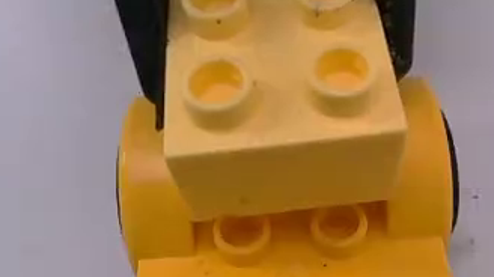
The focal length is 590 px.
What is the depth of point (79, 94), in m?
0.152
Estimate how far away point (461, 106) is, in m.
0.145
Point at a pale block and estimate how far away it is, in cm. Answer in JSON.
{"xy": [280, 80], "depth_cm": 8.5}
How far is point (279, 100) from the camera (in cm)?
8.3
